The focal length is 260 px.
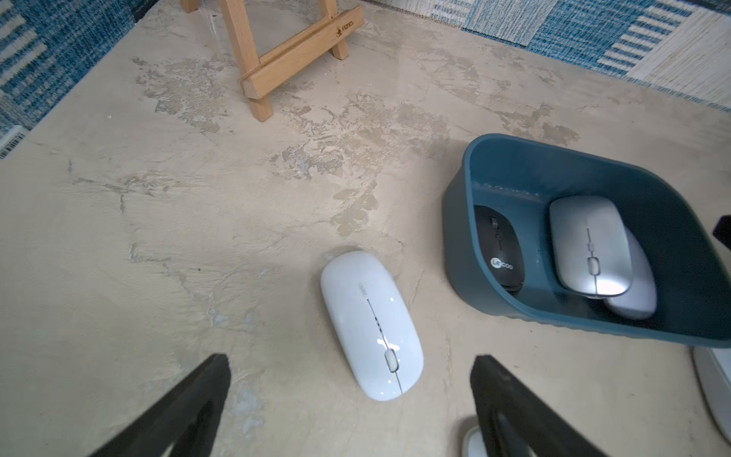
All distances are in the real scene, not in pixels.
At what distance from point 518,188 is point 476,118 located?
0.115 m

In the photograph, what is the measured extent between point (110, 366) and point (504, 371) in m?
0.241

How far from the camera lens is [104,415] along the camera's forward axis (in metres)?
0.166

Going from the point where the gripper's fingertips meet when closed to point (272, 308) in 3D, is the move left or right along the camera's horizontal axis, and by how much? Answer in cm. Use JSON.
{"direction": "left", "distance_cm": 6.7}

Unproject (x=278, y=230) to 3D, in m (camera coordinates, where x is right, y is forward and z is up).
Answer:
(-0.070, 0.239, -0.007)

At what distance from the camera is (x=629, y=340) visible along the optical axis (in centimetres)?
25.6

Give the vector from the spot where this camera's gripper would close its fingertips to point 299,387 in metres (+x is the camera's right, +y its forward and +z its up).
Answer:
(-0.040, 0.096, -0.065)

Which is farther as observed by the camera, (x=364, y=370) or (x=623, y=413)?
(x=623, y=413)

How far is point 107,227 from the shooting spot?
21.4 cm

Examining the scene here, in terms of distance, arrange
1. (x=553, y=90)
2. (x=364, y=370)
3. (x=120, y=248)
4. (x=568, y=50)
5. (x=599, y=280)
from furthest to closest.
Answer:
(x=568, y=50) > (x=553, y=90) > (x=599, y=280) > (x=120, y=248) > (x=364, y=370)

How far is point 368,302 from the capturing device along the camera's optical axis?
19.5 cm

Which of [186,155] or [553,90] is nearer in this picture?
[186,155]

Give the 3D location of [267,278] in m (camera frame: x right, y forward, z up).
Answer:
(-0.073, 0.220, -0.046)

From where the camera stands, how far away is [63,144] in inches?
9.37

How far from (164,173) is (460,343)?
310mm

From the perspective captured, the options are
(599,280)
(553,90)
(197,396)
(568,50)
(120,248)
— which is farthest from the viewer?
(568,50)

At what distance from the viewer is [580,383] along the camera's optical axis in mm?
228

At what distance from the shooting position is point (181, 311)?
0.198 m

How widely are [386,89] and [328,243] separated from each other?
0.735ft

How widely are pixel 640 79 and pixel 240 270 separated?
0.769 metres

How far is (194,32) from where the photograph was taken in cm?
33.1

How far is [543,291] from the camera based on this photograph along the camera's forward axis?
0.844 ft

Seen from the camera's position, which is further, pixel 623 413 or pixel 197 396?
pixel 623 413

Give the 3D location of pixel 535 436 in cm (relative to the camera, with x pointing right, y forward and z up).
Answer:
(5.0, 7.0, -5.5)

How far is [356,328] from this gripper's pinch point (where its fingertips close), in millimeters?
98

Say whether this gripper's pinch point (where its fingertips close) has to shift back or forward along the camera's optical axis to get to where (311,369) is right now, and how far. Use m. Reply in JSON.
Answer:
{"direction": "forward", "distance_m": 0.102}

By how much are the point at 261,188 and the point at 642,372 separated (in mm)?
401
